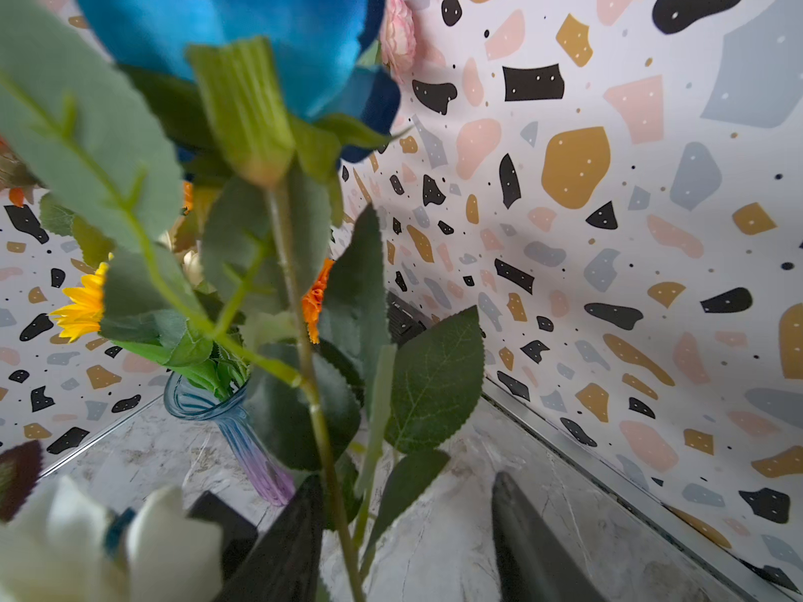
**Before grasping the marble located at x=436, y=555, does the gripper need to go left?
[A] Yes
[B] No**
[B] No

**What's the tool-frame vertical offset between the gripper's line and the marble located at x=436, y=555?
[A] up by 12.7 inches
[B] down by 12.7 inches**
[B] down by 12.7 inches

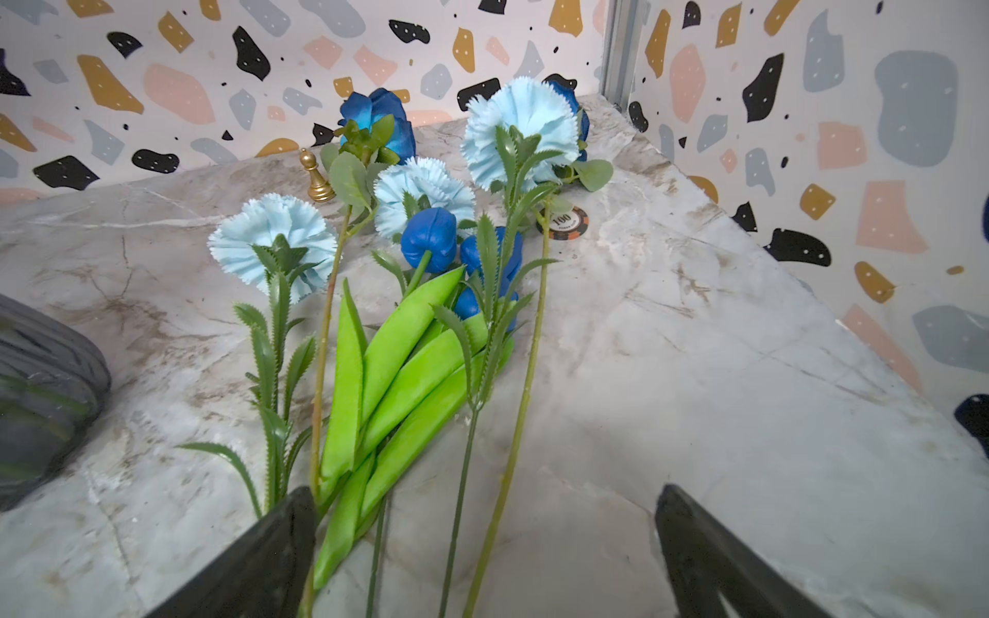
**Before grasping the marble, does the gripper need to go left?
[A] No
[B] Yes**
[A] No

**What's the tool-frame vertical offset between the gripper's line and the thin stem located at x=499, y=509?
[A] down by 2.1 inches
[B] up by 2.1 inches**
[A] down by 2.1 inches

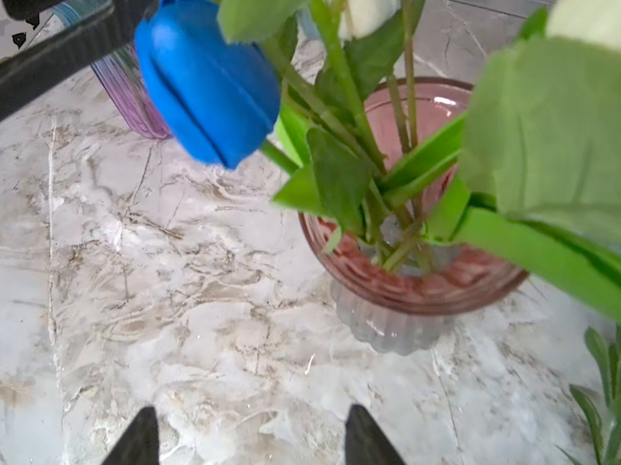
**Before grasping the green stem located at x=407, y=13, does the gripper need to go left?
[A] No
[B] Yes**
[A] No

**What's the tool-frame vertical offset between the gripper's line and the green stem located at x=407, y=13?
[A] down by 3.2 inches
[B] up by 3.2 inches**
[B] up by 3.2 inches

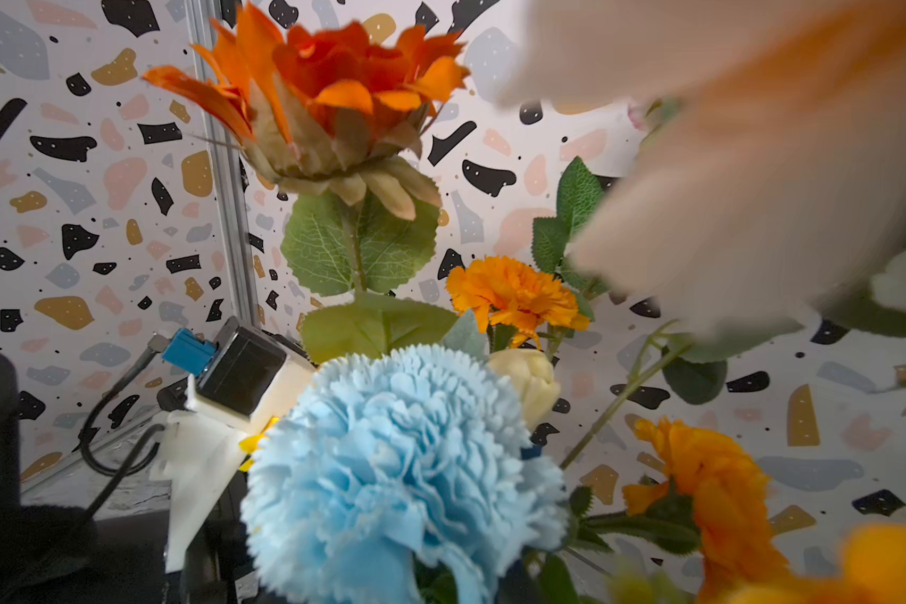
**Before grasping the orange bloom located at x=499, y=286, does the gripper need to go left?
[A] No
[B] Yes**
[A] No

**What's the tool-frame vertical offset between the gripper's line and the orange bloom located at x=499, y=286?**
up by 0.7 inches

